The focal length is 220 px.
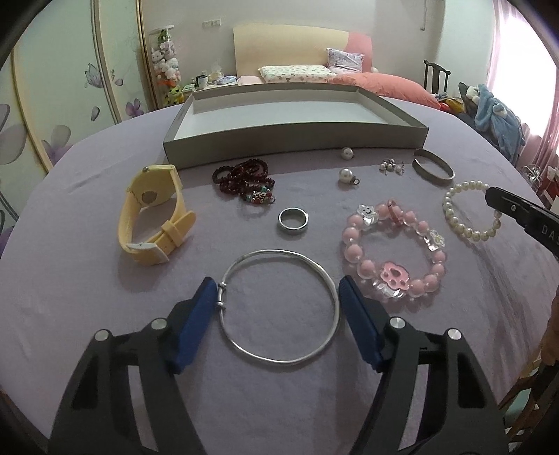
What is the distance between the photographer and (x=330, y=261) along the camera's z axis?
135 mm

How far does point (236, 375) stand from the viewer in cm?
9.0

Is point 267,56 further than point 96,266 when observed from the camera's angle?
Yes

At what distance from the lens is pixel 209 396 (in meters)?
0.081

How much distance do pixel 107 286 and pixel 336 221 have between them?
0.183m

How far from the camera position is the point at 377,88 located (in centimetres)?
96.1

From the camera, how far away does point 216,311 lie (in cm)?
11.3

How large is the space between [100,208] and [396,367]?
10.53 inches

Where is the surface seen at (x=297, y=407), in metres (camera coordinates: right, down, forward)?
(0.009, 0.089, 0.079)

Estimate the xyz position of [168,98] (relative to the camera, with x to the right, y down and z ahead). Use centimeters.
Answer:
(-105.3, -123.3, 157.6)

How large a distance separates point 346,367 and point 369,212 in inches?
4.31

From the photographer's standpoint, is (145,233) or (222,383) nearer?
(222,383)

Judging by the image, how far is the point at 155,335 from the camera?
6.3 cm

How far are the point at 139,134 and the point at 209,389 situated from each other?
1.251 feet

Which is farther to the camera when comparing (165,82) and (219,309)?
(165,82)

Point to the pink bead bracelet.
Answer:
(394, 251)

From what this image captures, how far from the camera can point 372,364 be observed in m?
0.062

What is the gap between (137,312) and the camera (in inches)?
4.27
